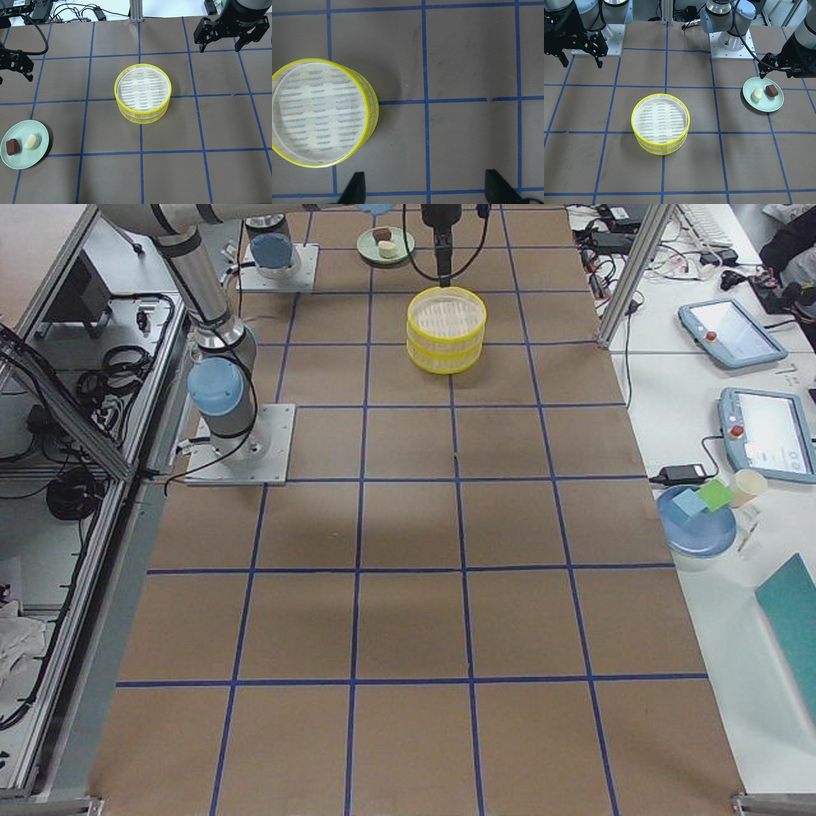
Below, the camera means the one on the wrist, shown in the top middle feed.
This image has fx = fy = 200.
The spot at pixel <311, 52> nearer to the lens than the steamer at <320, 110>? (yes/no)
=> No.
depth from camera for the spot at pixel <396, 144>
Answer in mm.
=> Approx. 507 millimetres.
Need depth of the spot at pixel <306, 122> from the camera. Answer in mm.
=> Approx. 419 millimetres.
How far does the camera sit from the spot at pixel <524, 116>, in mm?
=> Approx. 502 millimetres.
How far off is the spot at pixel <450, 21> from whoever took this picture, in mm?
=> Approx. 493 millimetres.
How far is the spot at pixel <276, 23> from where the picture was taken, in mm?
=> Approx. 497 millimetres.
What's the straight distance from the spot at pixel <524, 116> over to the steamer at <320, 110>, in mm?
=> Approx. 491 millimetres.
